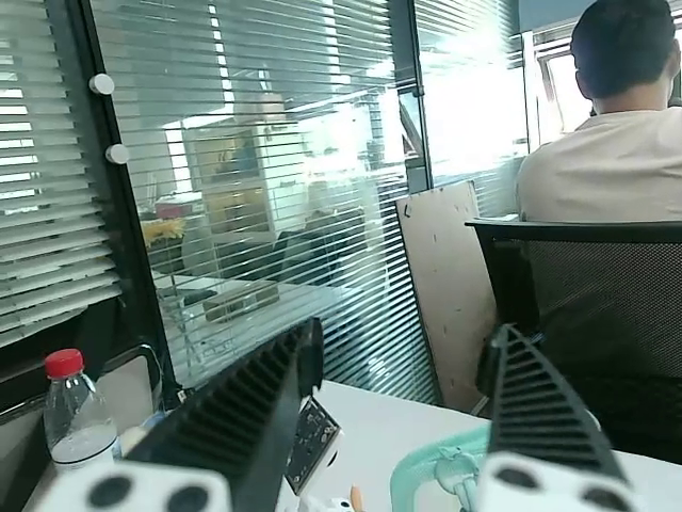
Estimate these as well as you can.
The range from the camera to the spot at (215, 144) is 35.4 inches.
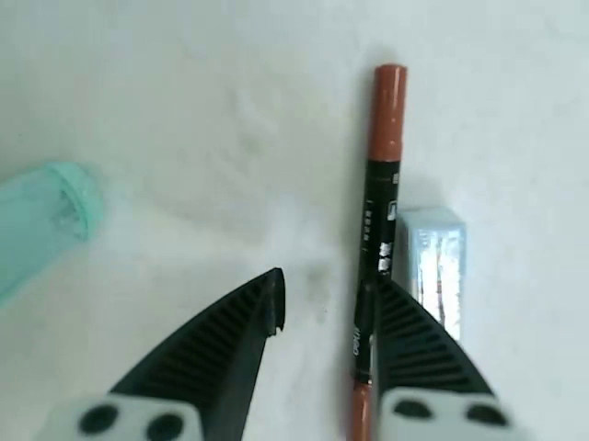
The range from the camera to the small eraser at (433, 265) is 4.9 inches.
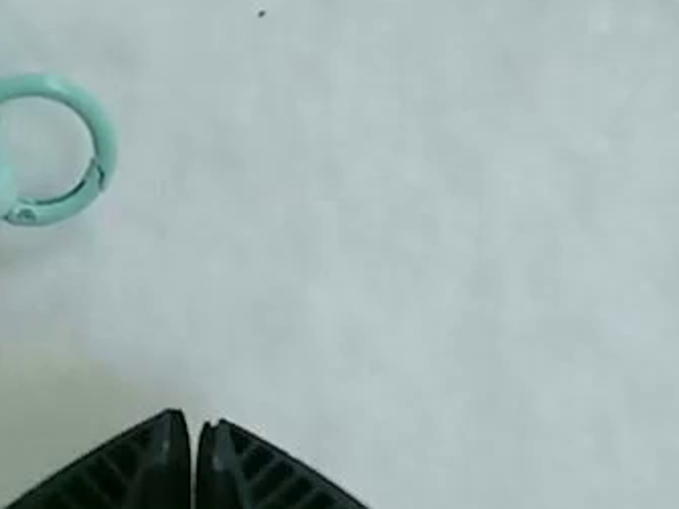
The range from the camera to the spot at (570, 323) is 5.8 inches.
